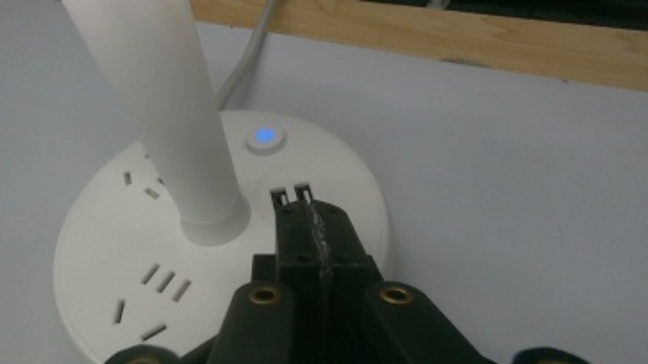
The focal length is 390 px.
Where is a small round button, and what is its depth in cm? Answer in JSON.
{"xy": [265, 141], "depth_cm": 14.7}
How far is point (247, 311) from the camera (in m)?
0.068
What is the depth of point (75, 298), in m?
0.120
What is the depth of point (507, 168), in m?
0.169
